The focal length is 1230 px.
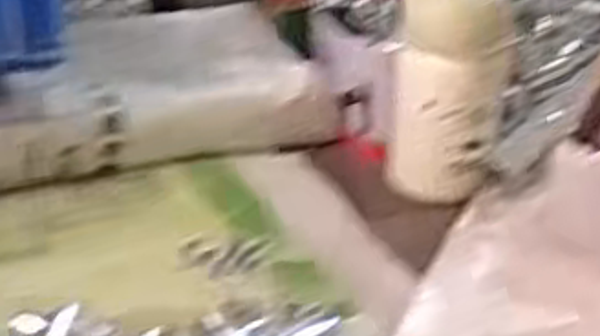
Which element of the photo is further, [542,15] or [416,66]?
[542,15]

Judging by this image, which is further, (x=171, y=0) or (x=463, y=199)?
(x=171, y=0)

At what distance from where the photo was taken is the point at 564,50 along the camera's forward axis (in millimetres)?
864

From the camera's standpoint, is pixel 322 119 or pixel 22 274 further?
pixel 322 119

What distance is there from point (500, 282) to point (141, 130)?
249 millimetres

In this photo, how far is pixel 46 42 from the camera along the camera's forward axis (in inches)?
27.99

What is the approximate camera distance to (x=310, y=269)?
69.9cm

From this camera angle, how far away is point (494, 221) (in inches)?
29.86

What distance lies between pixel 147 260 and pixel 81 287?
4.4 centimetres

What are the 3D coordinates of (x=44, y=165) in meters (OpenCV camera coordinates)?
(-0.154, -0.001, 0.760)

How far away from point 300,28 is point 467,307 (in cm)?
30.1

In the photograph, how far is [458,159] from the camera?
0.77m

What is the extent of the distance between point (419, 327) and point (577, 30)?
1.061ft

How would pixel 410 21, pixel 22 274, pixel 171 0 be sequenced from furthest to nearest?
pixel 171 0, pixel 410 21, pixel 22 274

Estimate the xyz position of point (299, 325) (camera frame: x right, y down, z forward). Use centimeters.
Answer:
(-0.1, 8.3, 64.1)

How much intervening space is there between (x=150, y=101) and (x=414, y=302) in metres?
0.23

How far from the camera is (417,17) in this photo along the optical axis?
0.76m

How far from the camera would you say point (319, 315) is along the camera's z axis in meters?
0.66

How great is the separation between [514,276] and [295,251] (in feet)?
0.42

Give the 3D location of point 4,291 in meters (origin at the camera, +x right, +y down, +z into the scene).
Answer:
(-0.158, 0.067, 0.674)

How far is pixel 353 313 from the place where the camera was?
660 millimetres

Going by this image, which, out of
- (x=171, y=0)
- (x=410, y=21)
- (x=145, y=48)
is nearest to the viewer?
(x=410, y=21)

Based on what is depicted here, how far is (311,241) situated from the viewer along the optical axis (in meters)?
0.73
